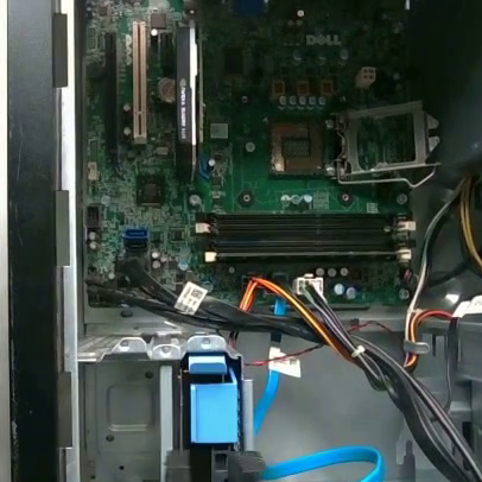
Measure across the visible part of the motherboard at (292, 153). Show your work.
Real size ≈ 24.5 cm
Endpoints: (86, 153), (426, 153)
Apparent size = 426 - 86 = 340 px
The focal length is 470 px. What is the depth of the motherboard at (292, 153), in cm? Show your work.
Depth = focal length * real size / apparent size = 470 * 24.5 / 340 = 33.9 cm
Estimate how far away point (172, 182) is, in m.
0.351
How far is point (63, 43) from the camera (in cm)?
19.8
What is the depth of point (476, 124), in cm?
28.8
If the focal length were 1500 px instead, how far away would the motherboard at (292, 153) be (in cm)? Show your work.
Depth = focal length * real size / apparent size = 1500 * 24.5 / 340 = 108.1 cm
